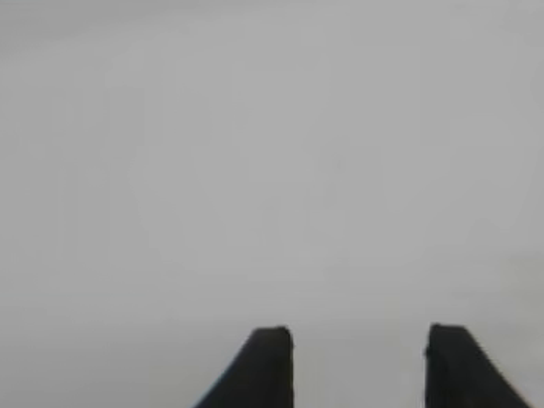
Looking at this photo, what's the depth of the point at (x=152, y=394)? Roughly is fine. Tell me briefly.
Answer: The depth of the point at (x=152, y=394) is 24 centimetres.
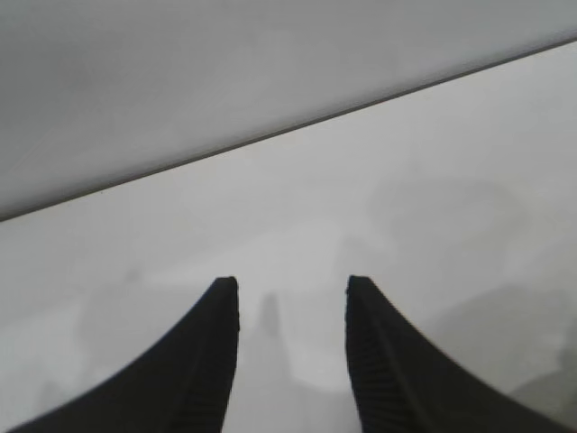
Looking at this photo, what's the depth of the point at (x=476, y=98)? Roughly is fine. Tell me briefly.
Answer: The depth of the point at (x=476, y=98) is 33 centimetres.
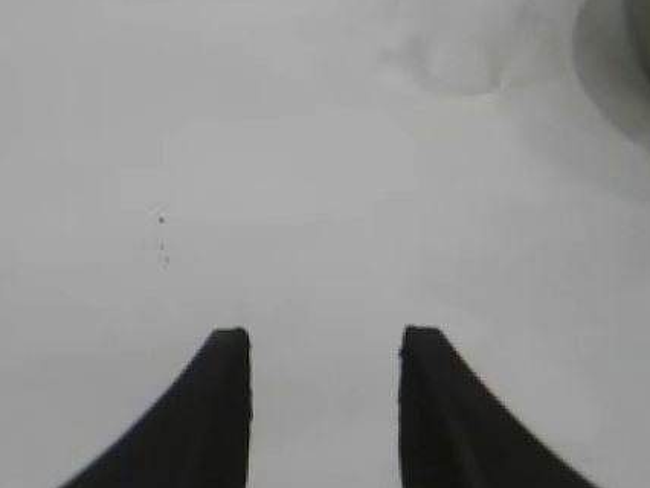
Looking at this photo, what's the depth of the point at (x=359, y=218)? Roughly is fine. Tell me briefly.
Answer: The depth of the point at (x=359, y=218) is 44 centimetres.
